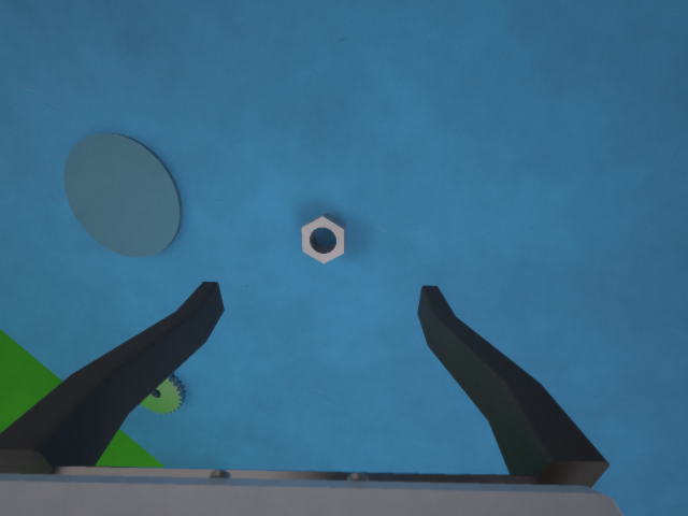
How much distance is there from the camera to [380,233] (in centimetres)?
23.4

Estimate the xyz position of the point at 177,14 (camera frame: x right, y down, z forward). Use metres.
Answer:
(-0.112, -0.164, 0.201)

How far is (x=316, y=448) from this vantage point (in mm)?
324

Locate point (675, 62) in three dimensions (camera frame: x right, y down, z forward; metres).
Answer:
(0.197, -0.116, 0.177)

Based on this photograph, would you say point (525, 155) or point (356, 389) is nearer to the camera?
point (525, 155)

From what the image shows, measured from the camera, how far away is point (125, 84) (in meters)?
0.220

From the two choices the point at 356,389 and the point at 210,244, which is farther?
the point at 356,389

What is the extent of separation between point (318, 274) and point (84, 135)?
0.216 metres

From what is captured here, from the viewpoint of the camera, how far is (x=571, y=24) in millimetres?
177

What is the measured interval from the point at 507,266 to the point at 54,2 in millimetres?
376

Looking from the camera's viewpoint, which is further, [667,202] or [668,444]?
[668,444]

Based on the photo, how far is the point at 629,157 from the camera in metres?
0.196

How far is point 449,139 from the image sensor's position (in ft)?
0.675

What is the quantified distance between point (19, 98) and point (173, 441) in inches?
14.24

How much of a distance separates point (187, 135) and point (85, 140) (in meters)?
0.084

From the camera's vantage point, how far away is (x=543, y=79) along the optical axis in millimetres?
188

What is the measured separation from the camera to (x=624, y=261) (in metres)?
0.219

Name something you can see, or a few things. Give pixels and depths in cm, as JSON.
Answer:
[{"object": "gear", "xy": [166, 397], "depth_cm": 31.3}, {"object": "coaster", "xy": [123, 195], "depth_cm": 24.6}, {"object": "nut", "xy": [320, 249], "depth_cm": 23.5}]
